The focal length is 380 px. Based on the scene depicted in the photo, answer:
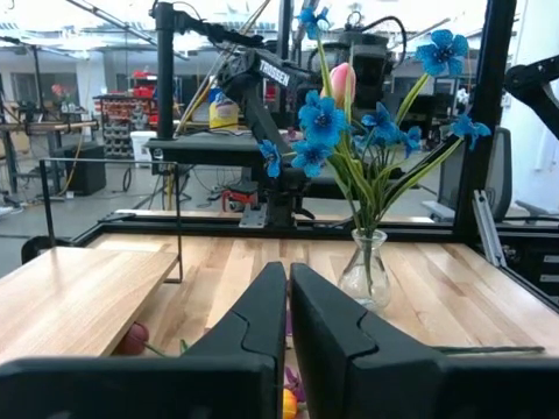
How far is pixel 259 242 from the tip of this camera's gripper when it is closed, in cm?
74.4

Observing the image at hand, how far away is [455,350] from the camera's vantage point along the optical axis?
49.5 cm

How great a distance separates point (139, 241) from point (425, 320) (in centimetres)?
61.8

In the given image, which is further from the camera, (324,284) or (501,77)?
(501,77)

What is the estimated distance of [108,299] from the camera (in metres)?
0.463

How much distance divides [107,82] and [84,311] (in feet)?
15.982

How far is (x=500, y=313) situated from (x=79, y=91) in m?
5.163

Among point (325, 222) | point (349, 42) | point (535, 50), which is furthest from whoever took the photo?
point (535, 50)

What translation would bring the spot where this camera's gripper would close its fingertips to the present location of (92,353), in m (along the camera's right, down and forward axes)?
(-0.191, 0.125, 0.254)

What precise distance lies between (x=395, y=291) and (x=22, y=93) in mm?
5198

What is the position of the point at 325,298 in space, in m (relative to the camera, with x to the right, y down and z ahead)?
(0.010, 0.019, 0.081)

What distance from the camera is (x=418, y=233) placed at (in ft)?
2.945

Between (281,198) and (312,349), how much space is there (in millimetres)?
811

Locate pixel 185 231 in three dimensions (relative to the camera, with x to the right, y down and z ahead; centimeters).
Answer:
(-23.1, 5.3, 91.1)

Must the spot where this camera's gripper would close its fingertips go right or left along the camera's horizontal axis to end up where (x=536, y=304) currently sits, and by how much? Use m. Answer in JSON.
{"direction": "right", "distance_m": 0.407}

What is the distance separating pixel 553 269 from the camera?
852mm

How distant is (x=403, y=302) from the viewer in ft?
2.018

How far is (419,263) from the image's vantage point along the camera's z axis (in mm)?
760

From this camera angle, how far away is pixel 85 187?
4.147m

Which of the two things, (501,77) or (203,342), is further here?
(501,77)

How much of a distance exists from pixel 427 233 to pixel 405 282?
0.255 m

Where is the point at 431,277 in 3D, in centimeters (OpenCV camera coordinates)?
(27.5, 12.4, 70.4)

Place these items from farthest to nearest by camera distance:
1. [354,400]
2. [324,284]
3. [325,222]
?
[325,222] → [324,284] → [354,400]

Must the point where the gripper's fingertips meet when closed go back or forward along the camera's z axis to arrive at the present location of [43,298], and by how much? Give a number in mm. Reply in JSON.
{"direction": "forward", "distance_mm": 348}

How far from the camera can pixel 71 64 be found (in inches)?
175.43

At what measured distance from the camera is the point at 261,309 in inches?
2.93

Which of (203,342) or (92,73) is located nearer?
(203,342)
